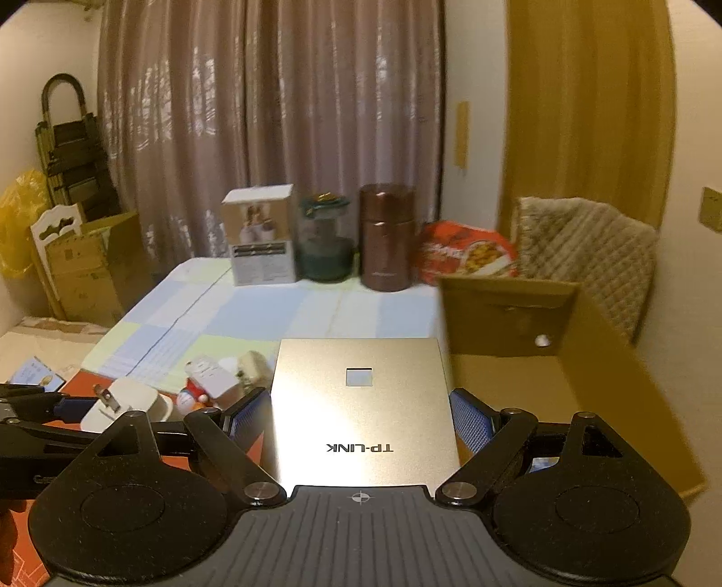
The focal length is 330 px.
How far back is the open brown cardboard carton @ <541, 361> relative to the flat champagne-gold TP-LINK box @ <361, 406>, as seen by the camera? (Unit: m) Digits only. 0.326
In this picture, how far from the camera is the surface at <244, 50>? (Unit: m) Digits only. 1.118
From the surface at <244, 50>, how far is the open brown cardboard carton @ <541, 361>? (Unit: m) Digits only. 1.624
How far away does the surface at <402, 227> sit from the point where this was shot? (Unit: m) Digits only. 0.600
